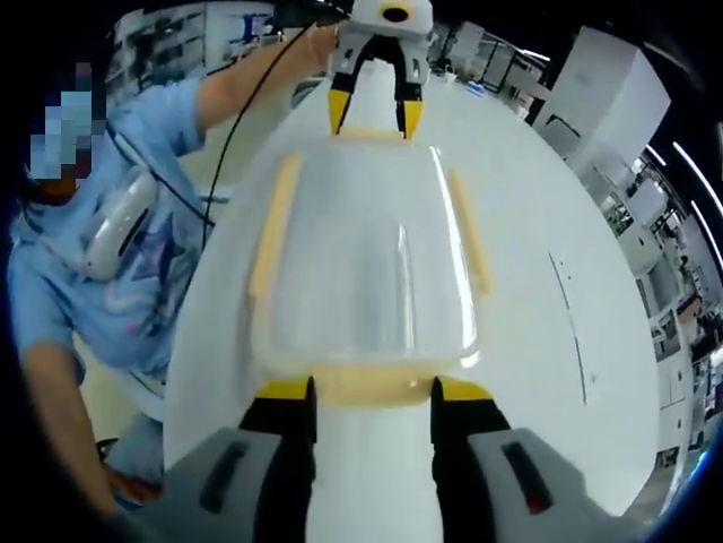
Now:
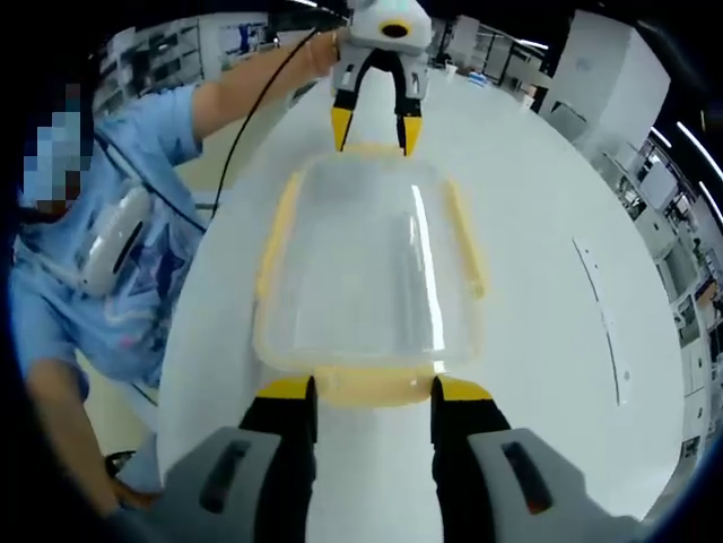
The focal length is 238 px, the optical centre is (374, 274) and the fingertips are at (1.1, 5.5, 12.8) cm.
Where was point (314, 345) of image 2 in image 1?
[313, 344]
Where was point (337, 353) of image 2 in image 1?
[336, 353]
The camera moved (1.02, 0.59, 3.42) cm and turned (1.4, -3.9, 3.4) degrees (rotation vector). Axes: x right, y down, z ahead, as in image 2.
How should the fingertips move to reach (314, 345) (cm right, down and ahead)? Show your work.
Same point in image 1: (313, 344)
Lens distortion: small
Corrected for the turn = (313, 344) rotated by (-1.4, 3.9, -3.4) degrees = (334, 352)
Parallax in x = 334 − 314 = 20 px
Pixels from centre = 334 − 374 = -40 px
Depth = (focal length × move right − pixels from centre × move ahead) / parallax = (238 × 1.02 − (-40) × 3.42) / 20 = (242.76 − (-136.8)) / 20 = 379.56 / 20 = 19.0 cm
Right of the camera ≈ -5.1 cm
Down from the camera ≈ 6.0 cm
Offset = (right, down, depth) − fingertips = (-5.1, 6.0, 19.0) − (1.1, 5.5, 12.8) = (-6.2, 0.5, 6.2) cm
Is that point where the fingertips would close? no
